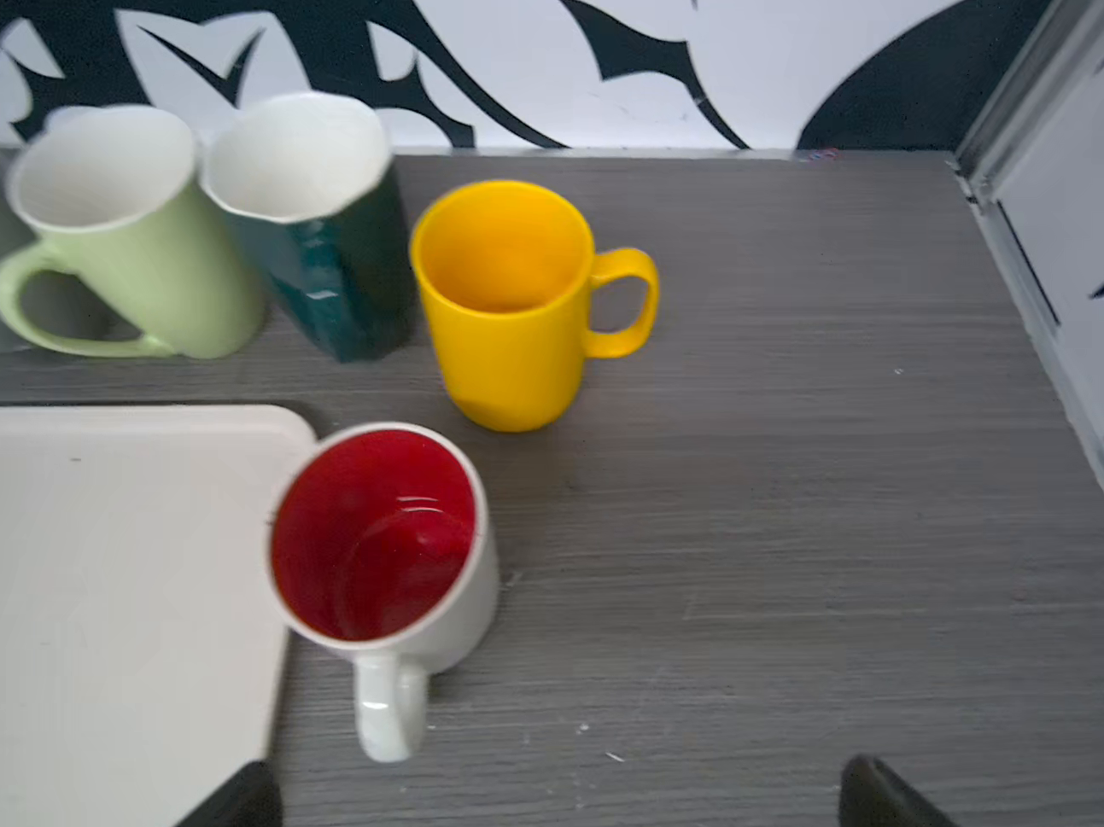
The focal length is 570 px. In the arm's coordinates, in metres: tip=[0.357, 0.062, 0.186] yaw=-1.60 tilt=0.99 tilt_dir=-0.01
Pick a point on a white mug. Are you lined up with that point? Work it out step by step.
White mug: pixel (383, 558)
Going straight down, the gripper lands at: (580, 801)
Gap right in the picture ≈ -0.097 m
Gap up in the picture ≈ 0.095 m
Picture right, in the arm's axes = (cos(yaw), sin(yaw)) = (cos(-1.60), sin(-1.60)) = (-0.029, -1.000)
Picture up, in the arm's axes = (-sin(yaw), cos(yaw)) = (1.000, -0.029)
Move = gap right * picture right + gap up * picture up = -0.097 * (-0.029, -1.000) + 0.095 * (1.000, -0.029) = (0.098, 0.094) m
New position = tip + move = (0.357, 0.062) + (0.098, 0.094) = (0.455, 0.156) m
Length of the move = sqrt(0.098^2 + 0.094^2) = 0.136 m
Lined up (within 0.02 m)? 0.136 >= 0.02, so no
